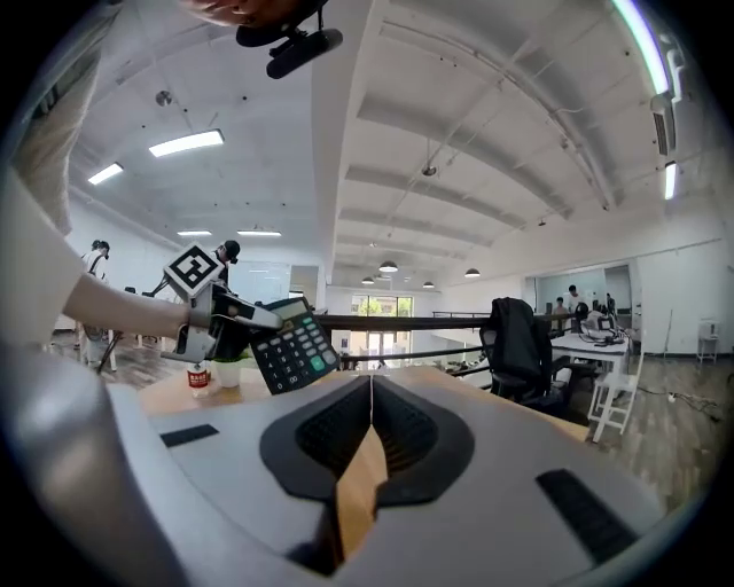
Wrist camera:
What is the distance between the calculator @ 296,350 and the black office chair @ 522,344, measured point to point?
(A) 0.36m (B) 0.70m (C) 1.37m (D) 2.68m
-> C
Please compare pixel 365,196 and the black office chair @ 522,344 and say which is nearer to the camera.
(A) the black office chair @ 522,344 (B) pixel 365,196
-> A
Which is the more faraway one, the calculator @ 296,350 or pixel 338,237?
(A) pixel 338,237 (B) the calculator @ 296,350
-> A
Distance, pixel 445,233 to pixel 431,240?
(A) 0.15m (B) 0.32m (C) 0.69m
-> C
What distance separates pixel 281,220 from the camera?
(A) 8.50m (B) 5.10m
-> B
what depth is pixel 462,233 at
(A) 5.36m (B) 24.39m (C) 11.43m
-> A
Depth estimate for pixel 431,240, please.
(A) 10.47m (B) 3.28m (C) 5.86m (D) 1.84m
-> C
